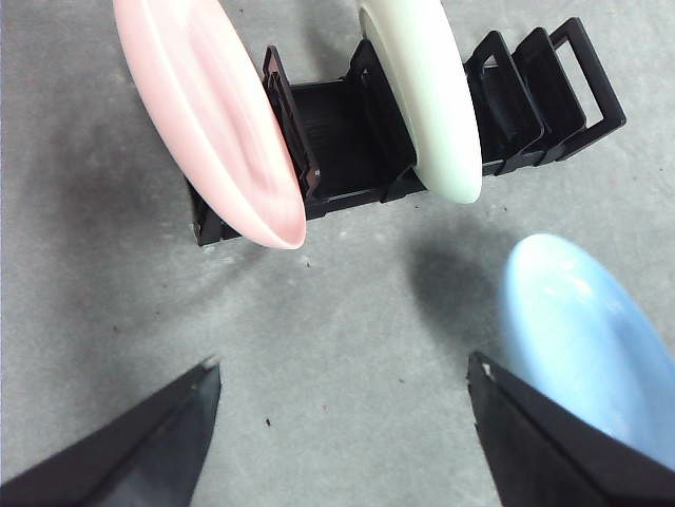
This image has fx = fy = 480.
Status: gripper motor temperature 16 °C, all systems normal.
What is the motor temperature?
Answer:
16 °C
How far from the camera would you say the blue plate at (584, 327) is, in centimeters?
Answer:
The camera is 39.1 cm from the blue plate at (584, 327).
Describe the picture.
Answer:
A black rack holds pink and pale green dishes on a grey surface, with a blue dish near the dark gripper fingers.
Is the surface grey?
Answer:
Yes, the surface is grey.
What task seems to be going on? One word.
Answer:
Racking
